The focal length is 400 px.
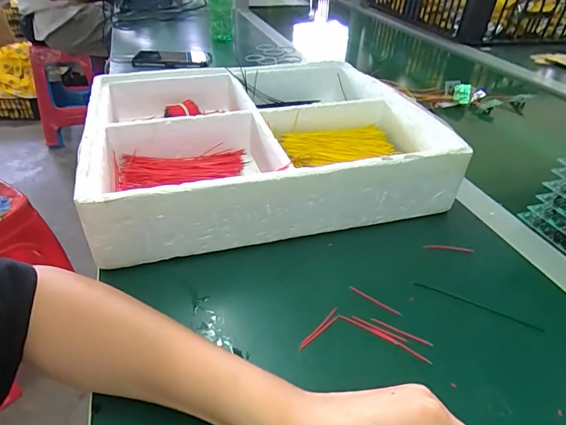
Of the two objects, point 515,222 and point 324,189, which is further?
point 515,222

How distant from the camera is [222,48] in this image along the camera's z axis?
1092 millimetres

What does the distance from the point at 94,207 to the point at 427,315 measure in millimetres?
286

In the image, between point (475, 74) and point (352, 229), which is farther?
point (475, 74)

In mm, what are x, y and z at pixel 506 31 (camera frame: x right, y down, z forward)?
(578, -469, 1071)

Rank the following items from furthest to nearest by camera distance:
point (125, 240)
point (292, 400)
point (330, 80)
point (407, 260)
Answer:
1. point (330, 80)
2. point (407, 260)
3. point (125, 240)
4. point (292, 400)

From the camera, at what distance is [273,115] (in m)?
0.477

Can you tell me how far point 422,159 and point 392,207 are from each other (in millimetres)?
57

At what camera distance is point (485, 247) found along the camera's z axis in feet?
1.353

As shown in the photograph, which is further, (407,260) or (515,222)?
(515,222)

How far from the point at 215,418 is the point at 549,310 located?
29.3cm

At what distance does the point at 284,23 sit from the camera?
1.670 meters

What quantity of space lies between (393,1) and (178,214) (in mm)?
1279

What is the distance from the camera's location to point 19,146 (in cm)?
217.0

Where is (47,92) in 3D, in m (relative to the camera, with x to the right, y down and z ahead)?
(-1.323, -0.674, 2.164)

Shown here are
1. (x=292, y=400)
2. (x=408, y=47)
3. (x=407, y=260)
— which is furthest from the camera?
(x=408, y=47)

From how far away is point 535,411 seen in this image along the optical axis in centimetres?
27.5

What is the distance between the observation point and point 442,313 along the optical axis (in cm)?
33.6

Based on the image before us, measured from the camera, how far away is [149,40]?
117.8cm

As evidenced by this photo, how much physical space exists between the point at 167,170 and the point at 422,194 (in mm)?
281

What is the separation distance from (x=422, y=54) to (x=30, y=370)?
1.407 m

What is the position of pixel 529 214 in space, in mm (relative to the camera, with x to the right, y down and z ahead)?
(263, 2, 443)

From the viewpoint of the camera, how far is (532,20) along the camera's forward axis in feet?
3.521
